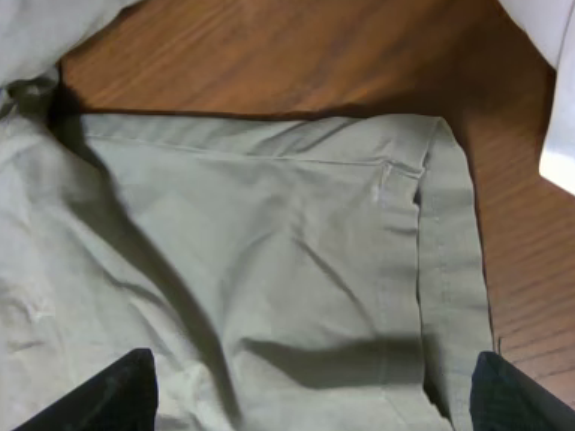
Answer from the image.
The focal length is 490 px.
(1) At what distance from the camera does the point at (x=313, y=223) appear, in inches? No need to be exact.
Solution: ~10 inches
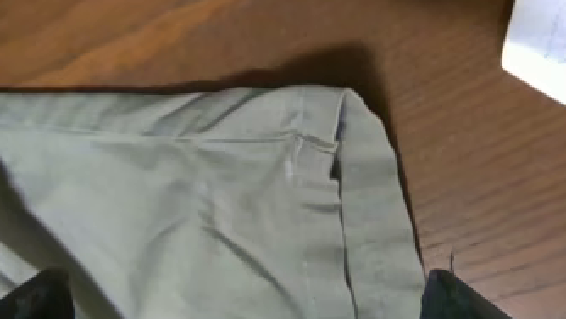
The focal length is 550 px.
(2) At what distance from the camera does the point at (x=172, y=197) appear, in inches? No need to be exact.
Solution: ~10 inches
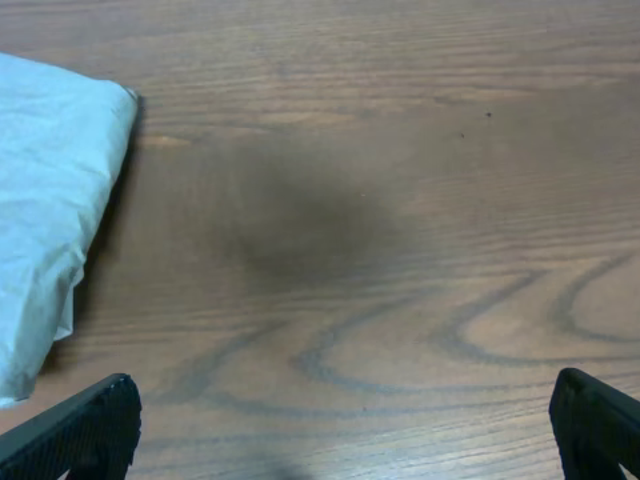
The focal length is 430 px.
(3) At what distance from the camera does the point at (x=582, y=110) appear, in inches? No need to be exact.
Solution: ~17 inches
